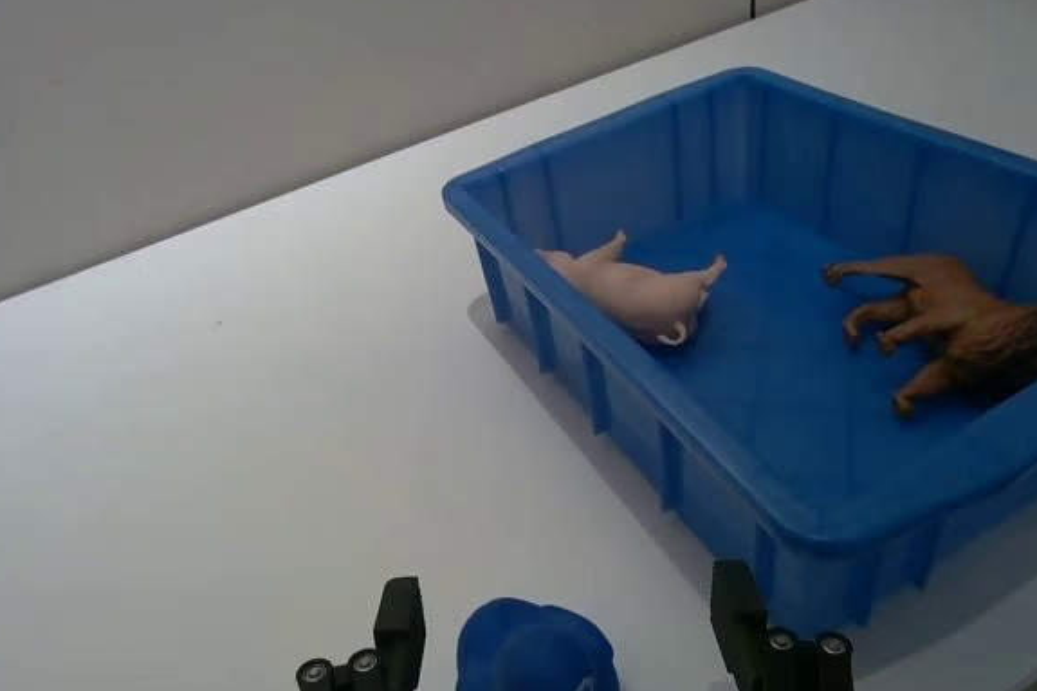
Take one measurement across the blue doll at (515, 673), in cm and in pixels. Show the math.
Physical span ≈ 4.2 cm
Opposite edges: (456, 682), (611, 659)
Span in the image = sqrt((611 - 456)^2 + (682 - 659)^2) = 157 px
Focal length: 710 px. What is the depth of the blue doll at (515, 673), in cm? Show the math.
Distance from the camera = focal length * physical span / span in the image = 710 * 4.2 / 157 = 19.0 cm
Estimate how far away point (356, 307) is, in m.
0.394
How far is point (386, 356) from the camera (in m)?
0.358
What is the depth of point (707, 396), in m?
0.292
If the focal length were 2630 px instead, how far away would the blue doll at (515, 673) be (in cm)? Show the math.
Distance from the camera = focal length * physical span / span in the image = 2630 * 4.2 / 157 = 70.4 cm
